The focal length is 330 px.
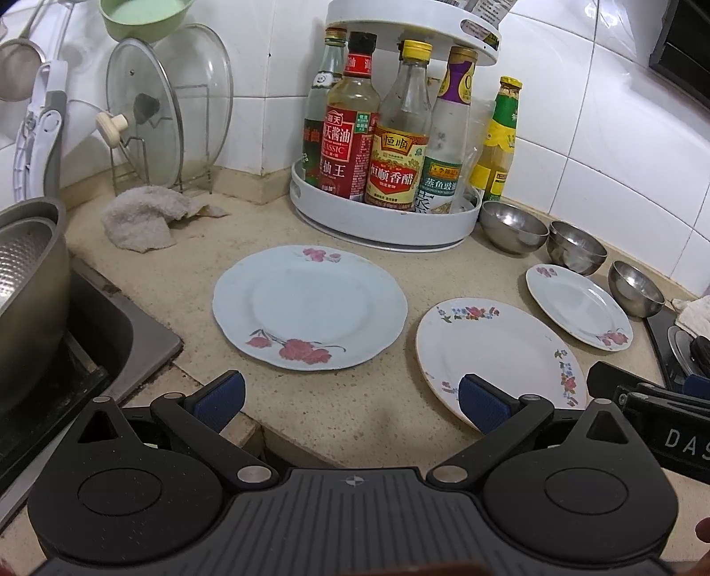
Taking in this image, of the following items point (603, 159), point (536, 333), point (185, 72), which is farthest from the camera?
point (603, 159)

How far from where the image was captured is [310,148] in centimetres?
41.7

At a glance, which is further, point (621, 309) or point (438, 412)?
point (621, 309)

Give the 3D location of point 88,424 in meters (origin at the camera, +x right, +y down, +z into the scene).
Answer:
(-0.073, 0.035, 0.064)

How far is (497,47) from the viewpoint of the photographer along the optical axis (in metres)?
0.310

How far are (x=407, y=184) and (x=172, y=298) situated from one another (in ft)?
0.940

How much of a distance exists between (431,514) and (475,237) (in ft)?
1.654

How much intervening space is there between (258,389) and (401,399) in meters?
0.106

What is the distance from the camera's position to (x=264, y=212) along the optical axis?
0.468 m

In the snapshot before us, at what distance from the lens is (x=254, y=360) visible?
0.819 feet

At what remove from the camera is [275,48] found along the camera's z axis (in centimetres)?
36.9

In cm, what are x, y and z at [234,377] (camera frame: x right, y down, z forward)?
(-4.9, 3.3, 12.7)

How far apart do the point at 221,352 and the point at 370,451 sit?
139mm

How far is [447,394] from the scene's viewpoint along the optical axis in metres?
0.230

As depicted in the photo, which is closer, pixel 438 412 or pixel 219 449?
pixel 219 449

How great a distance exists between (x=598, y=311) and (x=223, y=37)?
0.686 m

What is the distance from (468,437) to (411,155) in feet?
0.963

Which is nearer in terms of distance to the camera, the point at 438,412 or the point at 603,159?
the point at 438,412

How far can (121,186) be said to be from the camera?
471 millimetres

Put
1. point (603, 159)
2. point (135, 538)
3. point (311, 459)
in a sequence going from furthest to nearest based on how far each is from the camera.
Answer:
point (603, 159) > point (311, 459) > point (135, 538)

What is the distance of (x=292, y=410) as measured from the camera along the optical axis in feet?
0.715

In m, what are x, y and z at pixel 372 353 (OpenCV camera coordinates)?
(0.015, 0.043, 0.253)

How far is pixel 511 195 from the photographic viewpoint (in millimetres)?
572
